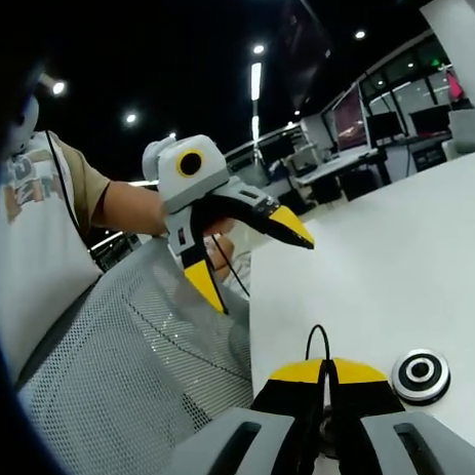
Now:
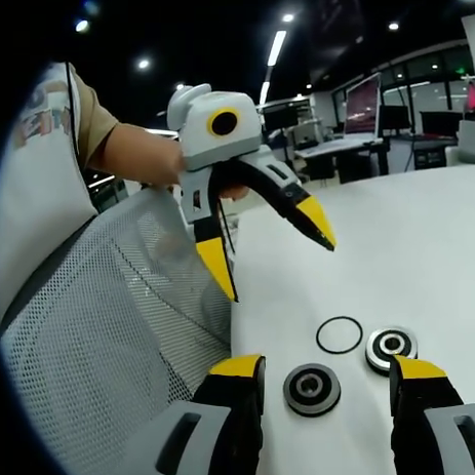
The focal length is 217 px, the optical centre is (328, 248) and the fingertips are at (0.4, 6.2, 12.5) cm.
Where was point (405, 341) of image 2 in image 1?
[434, 364]
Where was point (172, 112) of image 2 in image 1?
[146, 165]
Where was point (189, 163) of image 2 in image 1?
[169, 206]
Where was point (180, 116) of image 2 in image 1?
[153, 167]
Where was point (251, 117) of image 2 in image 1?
[214, 153]
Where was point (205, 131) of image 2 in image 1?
[177, 175]
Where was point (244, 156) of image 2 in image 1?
[217, 189]
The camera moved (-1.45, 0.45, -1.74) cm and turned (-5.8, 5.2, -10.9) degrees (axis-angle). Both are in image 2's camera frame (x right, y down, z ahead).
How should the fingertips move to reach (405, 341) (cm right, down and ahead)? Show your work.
In image 1: (434, 364)
Lens distortion: too large to triangulate
Estimated depth ≈ 15.3 cm
Right of the camera ≈ 6.1 cm
Down from the camera ≈ 7.3 cm
From the fingertips = (right, down, depth) - fingertips = (6.1, 7.3, 15.3) - (0.4, 6.2, 12.5) = (5.7, 1.1, 2.8) cm
Between the fingers? no
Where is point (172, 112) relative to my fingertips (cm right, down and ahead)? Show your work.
In image 1: (146, 165)
Lens distortion: too large to triangulate
Estimated depth ≈ 13.2 cm
Right of the camera ≈ -14.5 cm
Down from the camera ≈ -12.7 cm
From the fingertips = (right, down, depth) - fingertips = (-14.5, -12.7, 13.2) - (0.4, 6.2, 12.5) = (-14.9, -18.9, 0.7) cm
Between the fingers? no
